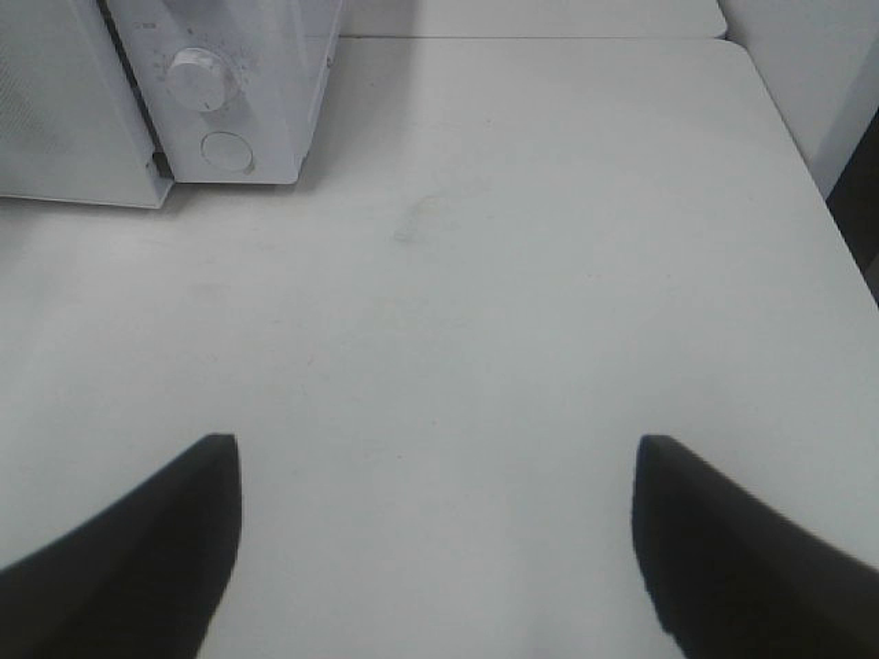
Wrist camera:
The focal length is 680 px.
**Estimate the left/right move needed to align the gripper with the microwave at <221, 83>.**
13.0 centimetres left

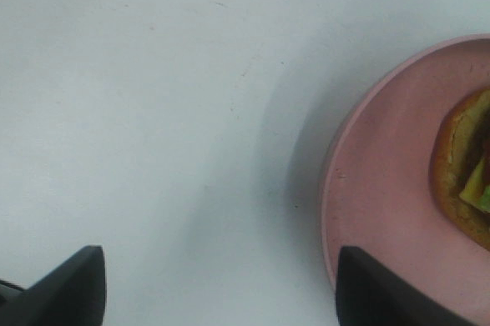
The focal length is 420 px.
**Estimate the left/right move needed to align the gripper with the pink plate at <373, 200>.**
9.5 centimetres right

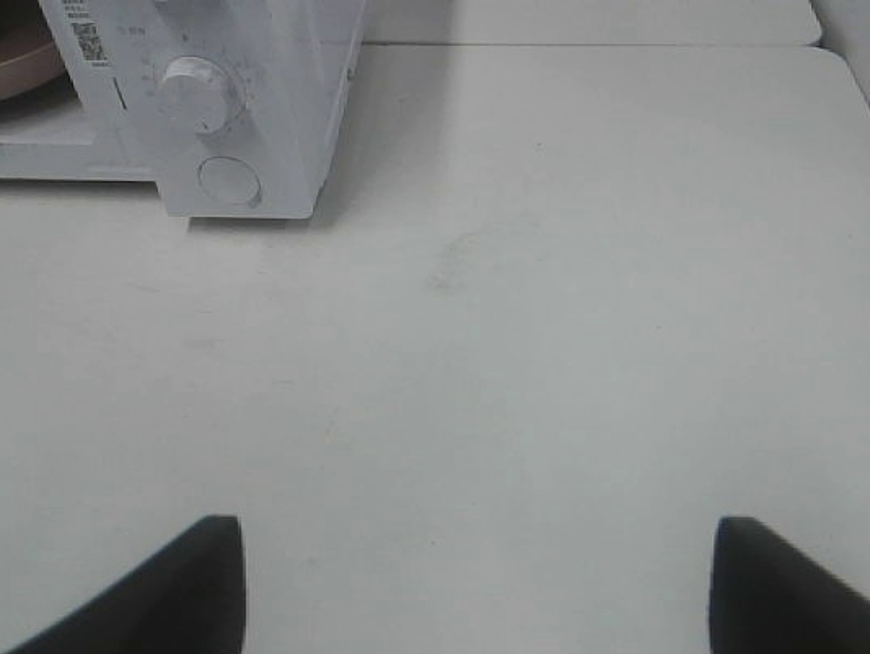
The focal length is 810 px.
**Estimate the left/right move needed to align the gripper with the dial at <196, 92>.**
14.2 centimetres left

